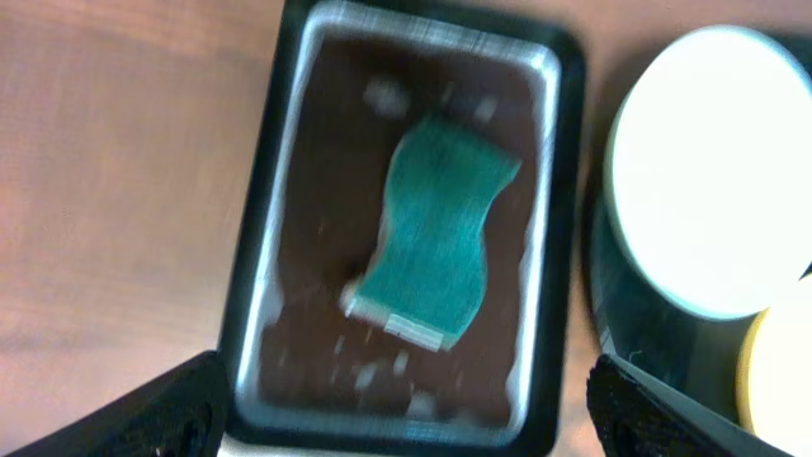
### In this photo, which way must the green sponge travel vertically to reach the small rectangular metal-rimmed tray at column 343, row 389: up or down?
down

### To head to the small rectangular metal-rimmed tray at column 343, row 389, should the brown liquid move down or up in the image?
down

### Estimate the width of the brown liquid: is it below 40 centimeters?
yes

